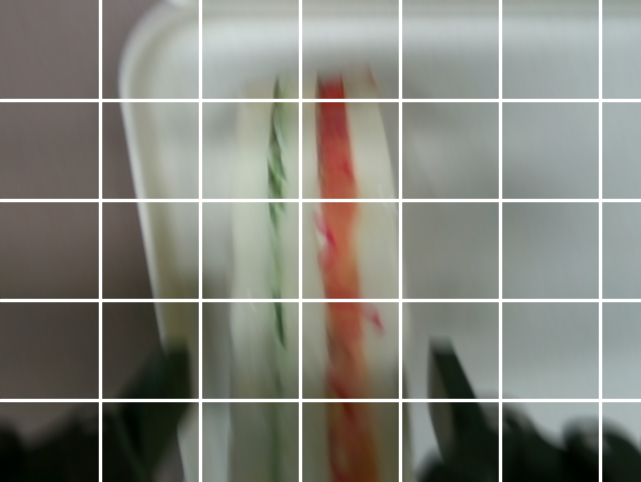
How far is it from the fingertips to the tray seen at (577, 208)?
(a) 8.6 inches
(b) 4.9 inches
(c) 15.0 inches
(b) 4.9 inches
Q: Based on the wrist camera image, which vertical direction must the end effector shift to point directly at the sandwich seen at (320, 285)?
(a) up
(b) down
(a) up
